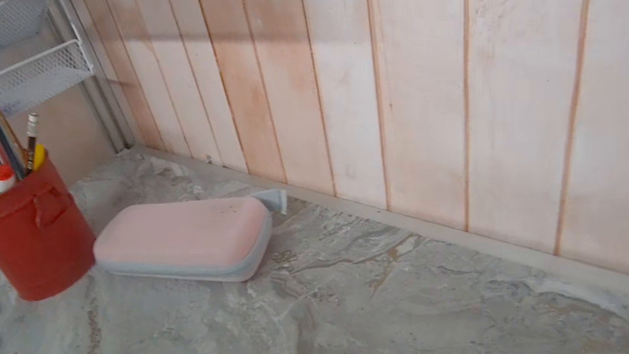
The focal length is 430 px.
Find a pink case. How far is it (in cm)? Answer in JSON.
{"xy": [189, 239], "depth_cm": 38.5}
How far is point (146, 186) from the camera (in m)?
0.563
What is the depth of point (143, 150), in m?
0.666
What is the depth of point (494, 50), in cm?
30.1
